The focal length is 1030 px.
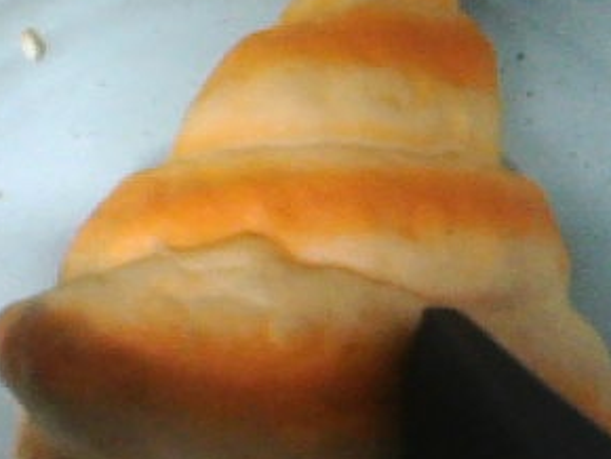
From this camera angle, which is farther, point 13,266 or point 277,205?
point 13,266

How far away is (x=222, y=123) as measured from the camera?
0.137 metres

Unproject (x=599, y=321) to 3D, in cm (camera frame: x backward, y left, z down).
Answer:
(-17.4, -4.6, 1.4)

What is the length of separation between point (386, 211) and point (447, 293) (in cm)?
1.2

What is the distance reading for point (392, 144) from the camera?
0.443ft

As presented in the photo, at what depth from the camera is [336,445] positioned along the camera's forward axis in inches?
4.69

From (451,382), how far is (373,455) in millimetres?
20

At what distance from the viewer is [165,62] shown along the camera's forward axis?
0.163 metres

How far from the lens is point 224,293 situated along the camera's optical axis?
0.399 feet

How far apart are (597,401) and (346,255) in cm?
3.8

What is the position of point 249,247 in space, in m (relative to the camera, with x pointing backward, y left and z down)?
(-0.126, 0.007, 0.002)

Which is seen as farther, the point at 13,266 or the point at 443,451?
the point at 13,266

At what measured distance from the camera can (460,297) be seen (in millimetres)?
130

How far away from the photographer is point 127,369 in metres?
0.120

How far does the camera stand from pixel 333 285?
124 mm

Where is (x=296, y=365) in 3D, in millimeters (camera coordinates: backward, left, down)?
(-119, 1, 15)

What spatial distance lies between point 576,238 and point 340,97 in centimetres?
5.7

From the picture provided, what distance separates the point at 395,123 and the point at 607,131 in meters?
0.051

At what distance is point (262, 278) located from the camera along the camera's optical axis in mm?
123

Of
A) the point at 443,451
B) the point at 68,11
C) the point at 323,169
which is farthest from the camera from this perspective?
the point at 68,11

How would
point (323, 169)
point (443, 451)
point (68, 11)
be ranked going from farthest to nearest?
1. point (68, 11)
2. point (323, 169)
3. point (443, 451)

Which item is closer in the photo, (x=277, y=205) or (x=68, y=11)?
(x=277, y=205)
